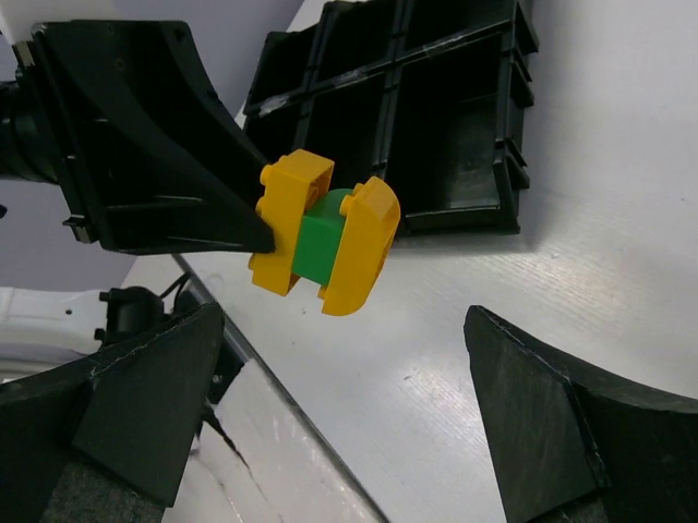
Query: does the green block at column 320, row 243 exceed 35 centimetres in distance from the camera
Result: no
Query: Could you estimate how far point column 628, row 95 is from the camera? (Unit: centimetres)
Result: 36.6 centimetres
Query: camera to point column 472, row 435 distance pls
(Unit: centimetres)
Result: 36.1 centimetres
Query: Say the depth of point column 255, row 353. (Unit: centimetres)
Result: 55.6 centimetres
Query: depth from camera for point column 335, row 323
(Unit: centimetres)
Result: 48.9 centimetres
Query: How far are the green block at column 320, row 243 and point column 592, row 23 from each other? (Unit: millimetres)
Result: 396 millimetres
